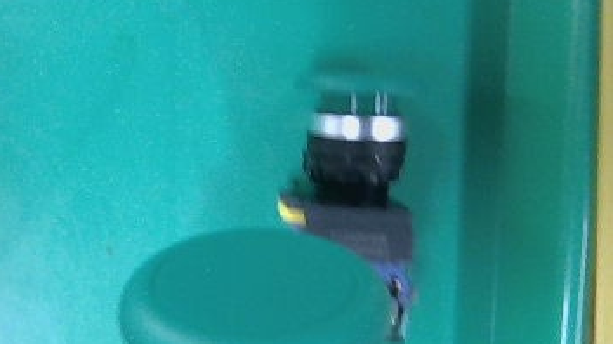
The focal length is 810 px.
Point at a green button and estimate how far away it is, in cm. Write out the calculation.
Location: (237, 311)
Endpoints: (120, 313), (386, 313)
Apparent size = 386 - 120 = 266 px
True size: about 3.9 cm
Depth = focal length * true size / apparent size = 810 * 3.9 / 266 = 11.9 cm
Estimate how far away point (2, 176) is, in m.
0.26
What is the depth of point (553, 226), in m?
0.24
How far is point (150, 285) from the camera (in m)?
0.12
